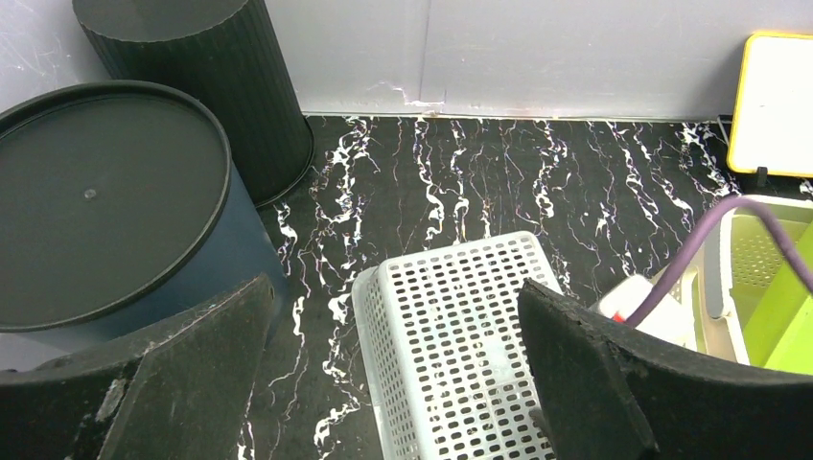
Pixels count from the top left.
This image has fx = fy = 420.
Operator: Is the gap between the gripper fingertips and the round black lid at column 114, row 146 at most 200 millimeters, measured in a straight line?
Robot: nope
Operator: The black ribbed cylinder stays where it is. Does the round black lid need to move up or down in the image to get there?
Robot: up
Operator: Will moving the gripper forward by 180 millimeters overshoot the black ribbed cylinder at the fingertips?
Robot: nope
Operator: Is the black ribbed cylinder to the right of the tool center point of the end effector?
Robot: nope
